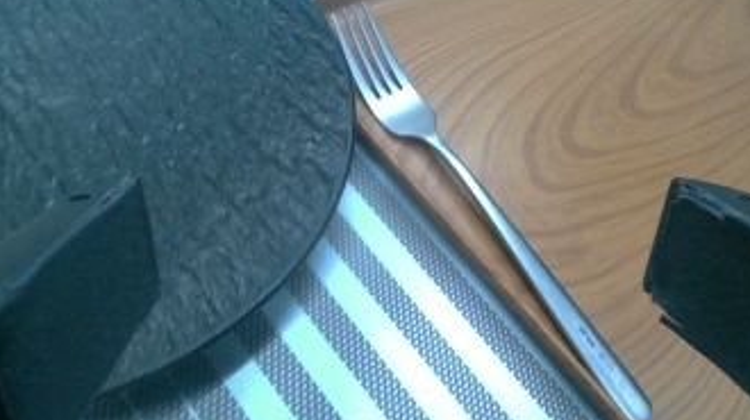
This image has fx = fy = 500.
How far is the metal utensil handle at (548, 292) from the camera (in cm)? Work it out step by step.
Actual size: about 12.9 cm
Edge pixels: (429, 137), (645, 418)
Size in pixels = sqrt((645 - 429)^2 + (418 - 137)^2) = 354 px
Depth = focal length * actual size / size in pixels = 500 * 12.9 / 354 = 18.2 cm
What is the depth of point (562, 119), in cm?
22.4
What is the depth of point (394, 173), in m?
0.196
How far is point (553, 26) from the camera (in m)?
0.251
